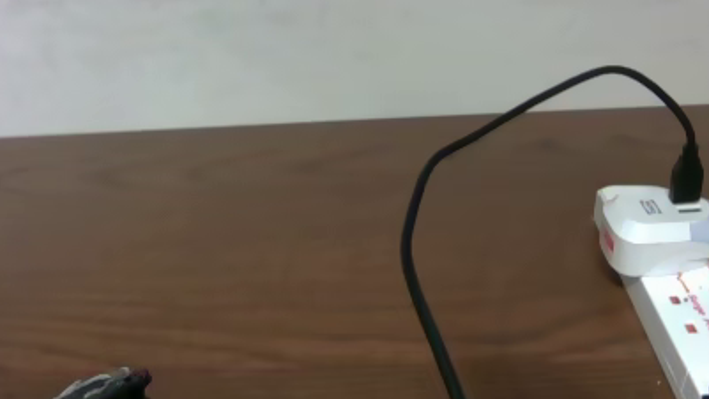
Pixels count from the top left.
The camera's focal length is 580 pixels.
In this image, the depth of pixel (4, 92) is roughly 661mm.
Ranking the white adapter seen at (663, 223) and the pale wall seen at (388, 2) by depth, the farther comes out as the pale wall.
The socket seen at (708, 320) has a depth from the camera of 281mm.
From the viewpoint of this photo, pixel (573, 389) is 287mm away.
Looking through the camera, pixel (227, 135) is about 636mm away.
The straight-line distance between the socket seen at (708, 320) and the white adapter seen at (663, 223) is 58mm.
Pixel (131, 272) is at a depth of 430mm.
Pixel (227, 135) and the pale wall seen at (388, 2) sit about 220mm from each other.
